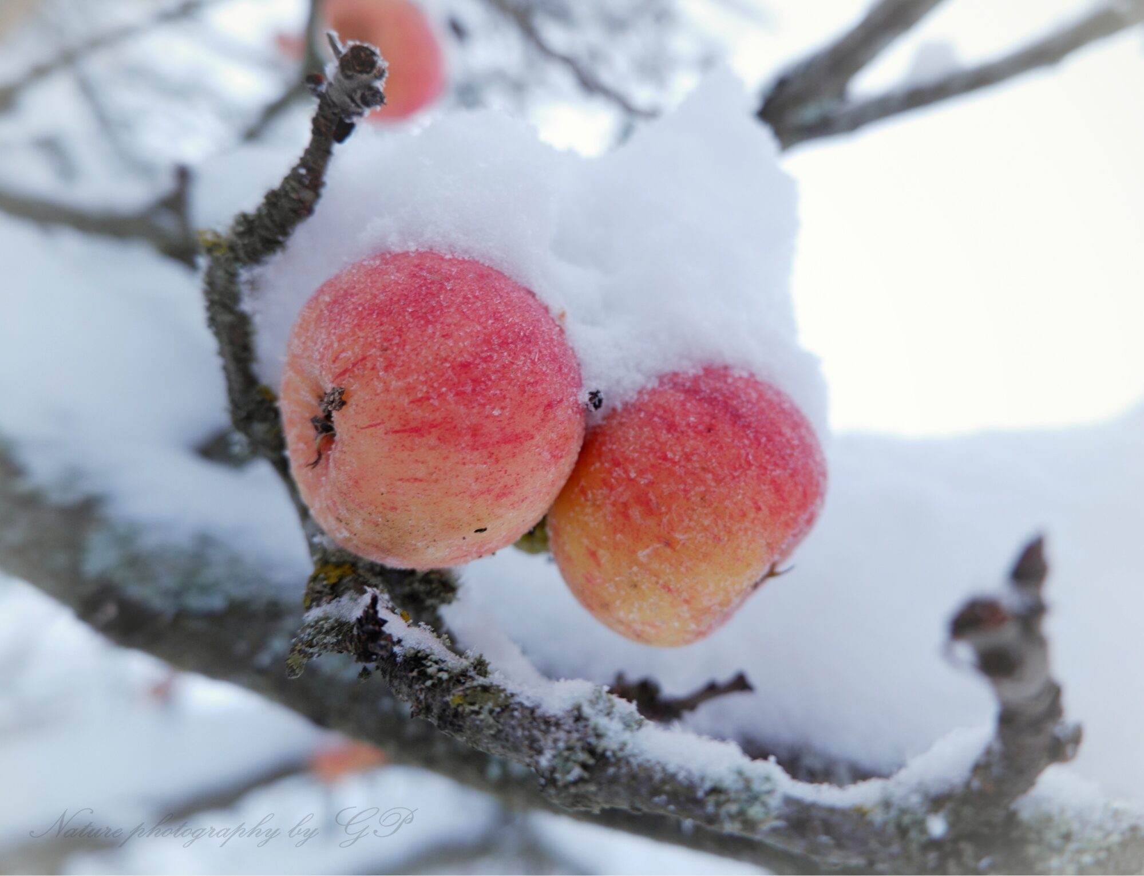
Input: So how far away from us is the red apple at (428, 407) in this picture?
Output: About 14.7 centimeters.
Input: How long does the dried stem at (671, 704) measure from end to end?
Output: About 3.3 centimeters.
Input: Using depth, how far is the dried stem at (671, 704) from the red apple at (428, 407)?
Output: About 9.9 centimeters.
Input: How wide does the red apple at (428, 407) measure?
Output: About 5.9 centimeters.
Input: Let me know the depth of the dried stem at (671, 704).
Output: About 19.8 centimeters.
